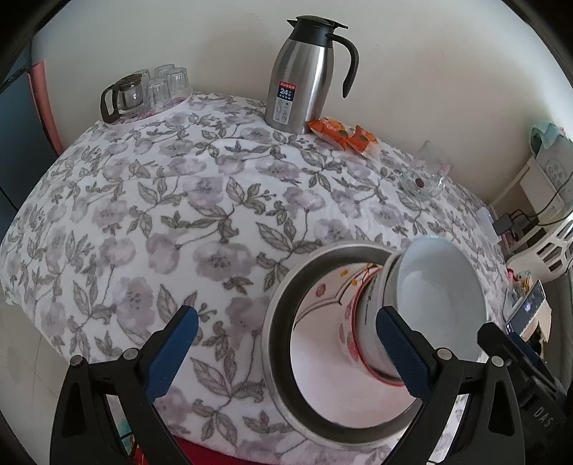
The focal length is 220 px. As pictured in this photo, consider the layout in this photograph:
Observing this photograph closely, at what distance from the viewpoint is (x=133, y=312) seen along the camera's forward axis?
8.36 inches

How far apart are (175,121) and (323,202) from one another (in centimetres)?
39.2

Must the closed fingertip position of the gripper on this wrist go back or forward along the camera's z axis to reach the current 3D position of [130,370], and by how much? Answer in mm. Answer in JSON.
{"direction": "back", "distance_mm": 78}

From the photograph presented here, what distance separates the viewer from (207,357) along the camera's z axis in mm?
209

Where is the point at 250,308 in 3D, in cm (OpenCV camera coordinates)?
(-4.1, 7.3, 24.7)

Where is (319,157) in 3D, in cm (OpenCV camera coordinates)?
(6.4, -16.9, 39.0)

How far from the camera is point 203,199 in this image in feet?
1.015

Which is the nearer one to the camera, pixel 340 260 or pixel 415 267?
pixel 415 267

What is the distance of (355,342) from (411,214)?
333 millimetres

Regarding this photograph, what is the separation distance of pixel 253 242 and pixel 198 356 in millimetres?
161

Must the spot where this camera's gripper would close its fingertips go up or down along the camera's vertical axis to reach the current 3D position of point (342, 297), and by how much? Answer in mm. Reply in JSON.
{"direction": "down", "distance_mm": 23}

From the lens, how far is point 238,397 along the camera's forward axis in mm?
193

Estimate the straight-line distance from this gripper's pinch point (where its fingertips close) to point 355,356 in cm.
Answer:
8.3

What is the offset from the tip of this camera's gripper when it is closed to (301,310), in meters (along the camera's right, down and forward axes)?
(0.015, 0.026, 0.070)

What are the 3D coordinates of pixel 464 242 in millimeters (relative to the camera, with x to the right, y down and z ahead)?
(414, -9, 385)

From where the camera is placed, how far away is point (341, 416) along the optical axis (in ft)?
0.504

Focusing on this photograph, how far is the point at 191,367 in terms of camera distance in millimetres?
199

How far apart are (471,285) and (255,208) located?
0.288 m

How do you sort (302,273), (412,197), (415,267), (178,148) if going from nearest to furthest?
(415,267), (302,273), (178,148), (412,197)

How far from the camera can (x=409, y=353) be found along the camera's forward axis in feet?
0.235

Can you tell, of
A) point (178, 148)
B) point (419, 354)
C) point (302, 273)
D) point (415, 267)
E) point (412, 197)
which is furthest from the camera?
point (412, 197)

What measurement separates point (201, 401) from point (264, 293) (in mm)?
151

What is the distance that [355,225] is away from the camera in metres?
0.337

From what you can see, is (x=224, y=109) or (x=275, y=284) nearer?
(x=275, y=284)

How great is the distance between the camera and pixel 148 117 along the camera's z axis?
387 millimetres

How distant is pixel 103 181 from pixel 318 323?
0.430 metres
